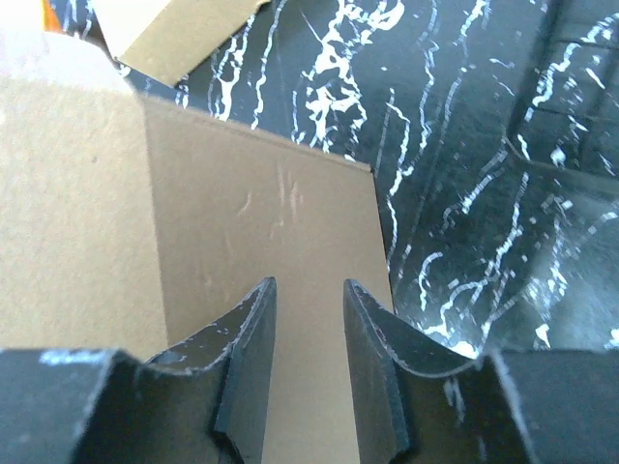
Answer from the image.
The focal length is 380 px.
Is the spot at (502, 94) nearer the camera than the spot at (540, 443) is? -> no
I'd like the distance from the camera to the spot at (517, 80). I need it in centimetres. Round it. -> about 23 cm
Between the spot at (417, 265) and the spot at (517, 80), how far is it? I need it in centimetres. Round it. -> about 13 cm
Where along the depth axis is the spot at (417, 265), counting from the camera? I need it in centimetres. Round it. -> about 26 cm
